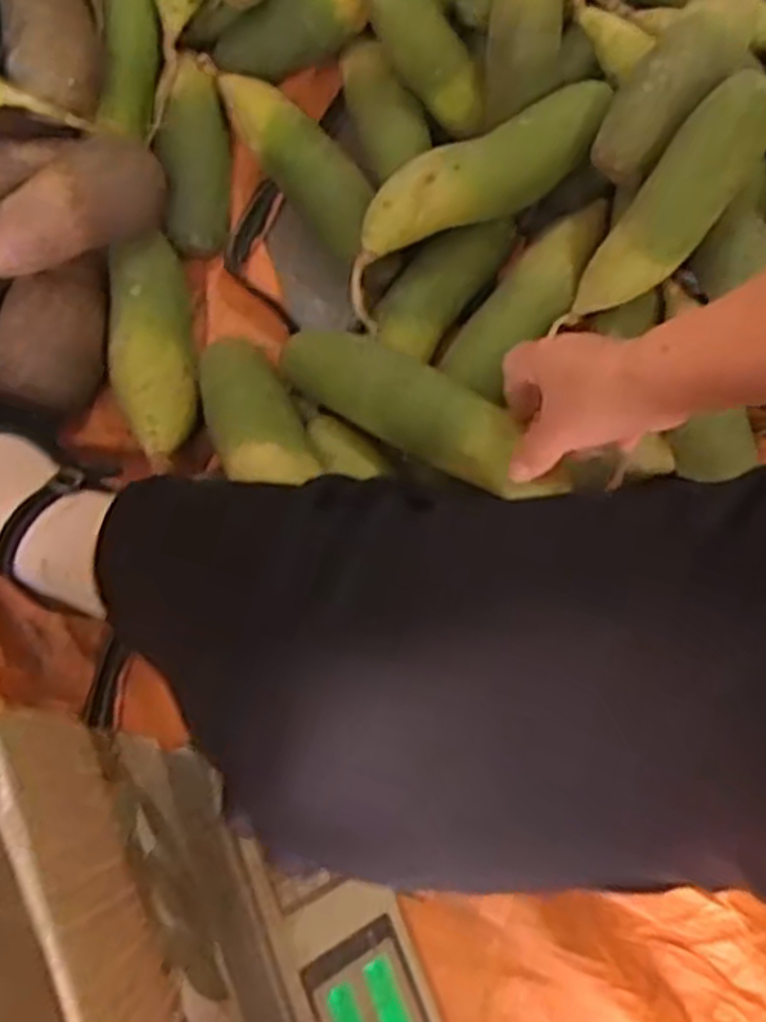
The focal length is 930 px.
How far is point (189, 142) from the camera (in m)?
0.692
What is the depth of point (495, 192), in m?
0.636
